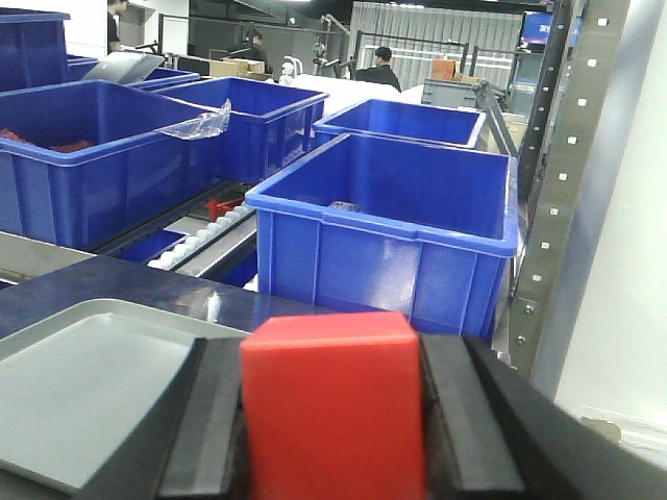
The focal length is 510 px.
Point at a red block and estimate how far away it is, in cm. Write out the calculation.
Pixel: (331, 385)
Opposite edges: (245, 413), (423, 404)
Size in the image = √((423 - 245)² + (413 - 404)²) = 178 px
Actual size ≈ 3.1 cm
Depth = focal length × actual size / size in the image = 510 × 3.1 / 178 = 8.9 cm
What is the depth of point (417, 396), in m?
0.090
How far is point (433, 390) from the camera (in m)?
0.089
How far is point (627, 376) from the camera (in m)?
0.861
